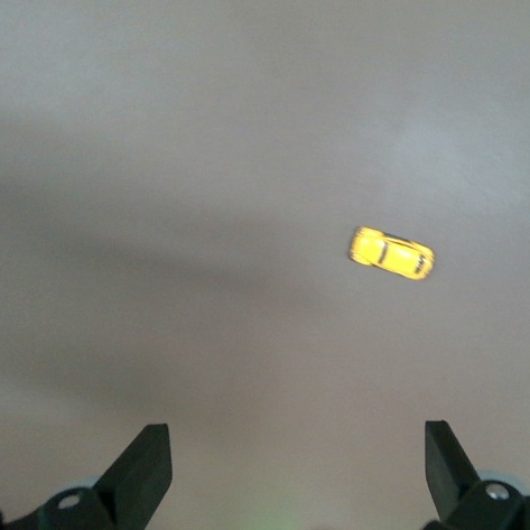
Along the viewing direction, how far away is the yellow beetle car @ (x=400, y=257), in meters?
0.556 m

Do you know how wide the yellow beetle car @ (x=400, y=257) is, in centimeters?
4.3 cm

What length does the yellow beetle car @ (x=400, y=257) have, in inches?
4.5 in

